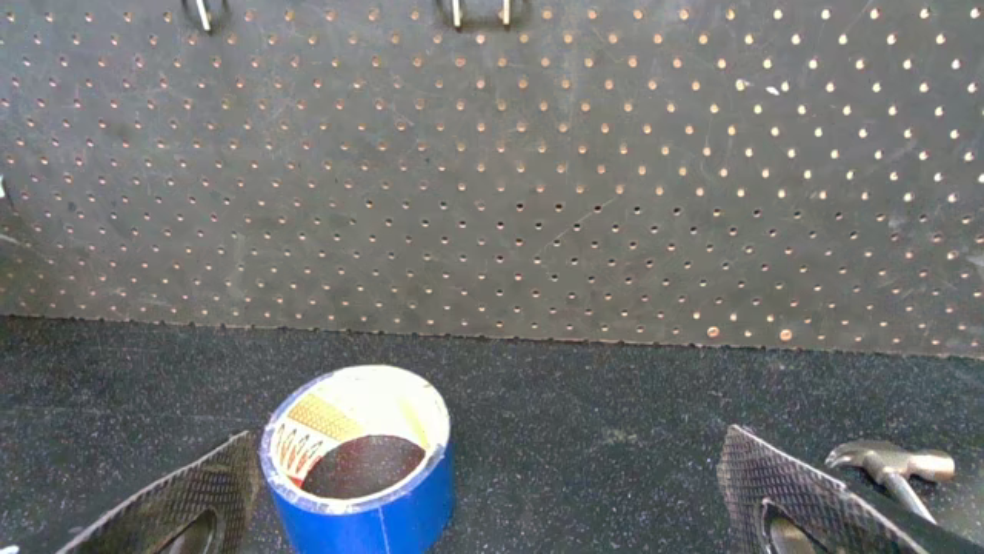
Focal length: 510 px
If the tape roll @ column 363, row 405 and the hammer @ column 889, row 462 traded places in a tray, with the tape roll @ column 363, row 405 moving to where the hammer @ column 889, row 462 is, which way in the image would the tape roll @ column 363, row 405 move, right or left?
right
Suppose I rotate this shot 90° clockwise to make it portrait. Will the hammer @ column 889, row 462 sit higher or lower in the frame than the tape roll @ column 363, row 405?
lower
